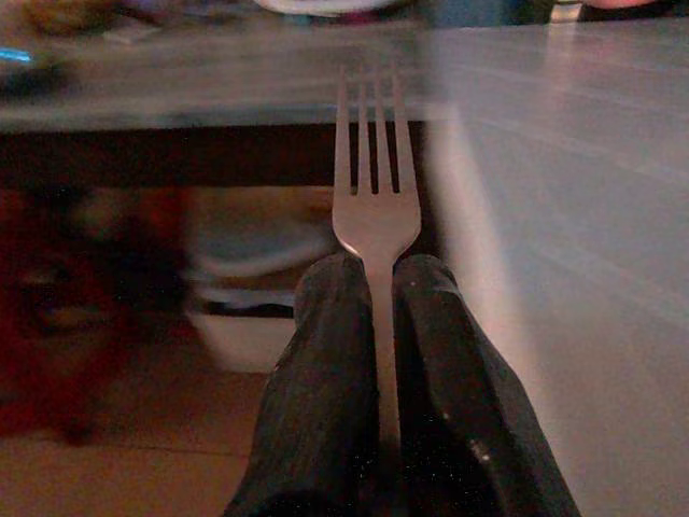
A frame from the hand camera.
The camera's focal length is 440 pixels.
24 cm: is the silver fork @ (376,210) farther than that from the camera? no
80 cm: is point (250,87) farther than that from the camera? no
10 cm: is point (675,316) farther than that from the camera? yes
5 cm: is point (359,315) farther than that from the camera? yes
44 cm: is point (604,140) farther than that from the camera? no
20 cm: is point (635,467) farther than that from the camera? no
